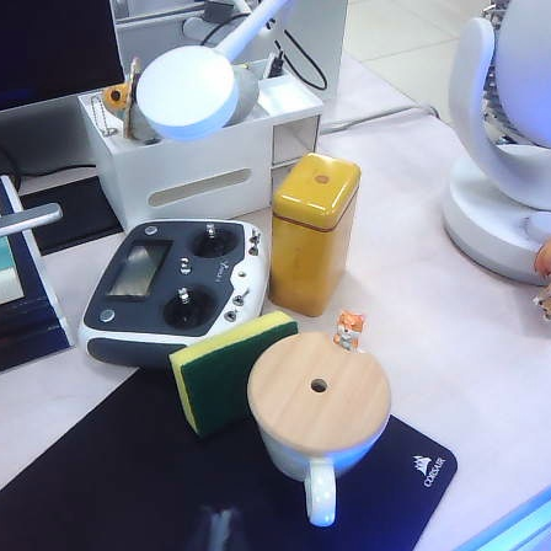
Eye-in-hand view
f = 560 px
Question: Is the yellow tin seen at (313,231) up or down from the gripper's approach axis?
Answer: Down.

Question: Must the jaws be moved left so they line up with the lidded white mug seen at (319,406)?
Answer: No.

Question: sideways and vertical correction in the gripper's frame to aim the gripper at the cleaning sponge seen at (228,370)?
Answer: Left 3.0 cm and down 18.7 cm.

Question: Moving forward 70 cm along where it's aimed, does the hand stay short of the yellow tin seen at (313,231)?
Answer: No.

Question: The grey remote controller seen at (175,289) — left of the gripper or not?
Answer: Yes.

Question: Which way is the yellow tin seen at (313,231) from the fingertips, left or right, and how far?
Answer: Right 4.0 cm.

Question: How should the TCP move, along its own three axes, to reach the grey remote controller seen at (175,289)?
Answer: Left 8.4 cm, down 16.1 cm and forward 38.1 cm.

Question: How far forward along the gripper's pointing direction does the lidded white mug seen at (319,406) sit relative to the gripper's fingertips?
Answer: About 24.3 cm.

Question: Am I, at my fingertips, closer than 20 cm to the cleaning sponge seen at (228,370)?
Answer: No.

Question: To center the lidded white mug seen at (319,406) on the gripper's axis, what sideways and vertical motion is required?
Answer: Right 3.9 cm and down 18.0 cm.

